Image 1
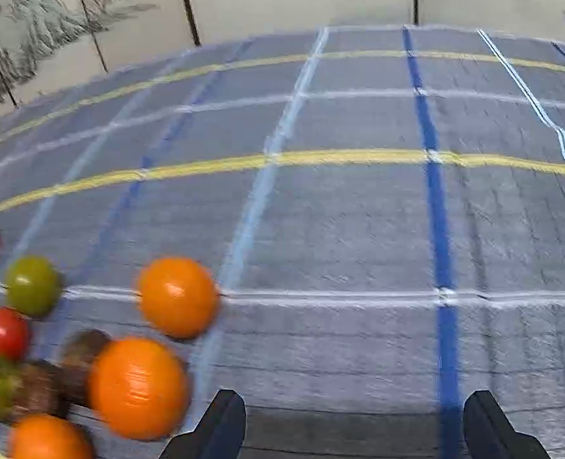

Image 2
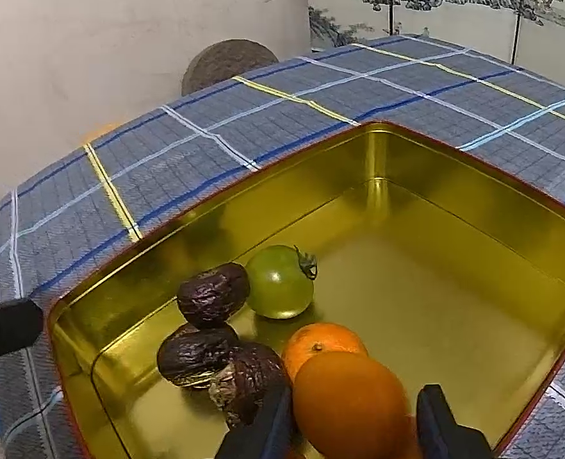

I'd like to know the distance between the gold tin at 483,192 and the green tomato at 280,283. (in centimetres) 13.0
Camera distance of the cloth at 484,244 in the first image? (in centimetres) 17.7
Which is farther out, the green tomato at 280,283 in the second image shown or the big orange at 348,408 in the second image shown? green tomato
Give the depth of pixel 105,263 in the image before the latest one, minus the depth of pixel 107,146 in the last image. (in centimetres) -20.1
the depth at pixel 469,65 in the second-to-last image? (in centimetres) 34.8
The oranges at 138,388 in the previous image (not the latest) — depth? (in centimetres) 12.8
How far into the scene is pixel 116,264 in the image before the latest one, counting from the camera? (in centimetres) 22.4
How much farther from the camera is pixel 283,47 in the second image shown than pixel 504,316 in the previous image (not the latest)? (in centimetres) 155.8
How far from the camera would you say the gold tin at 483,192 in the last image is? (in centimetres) 20.9
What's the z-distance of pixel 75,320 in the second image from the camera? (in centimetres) 18.0
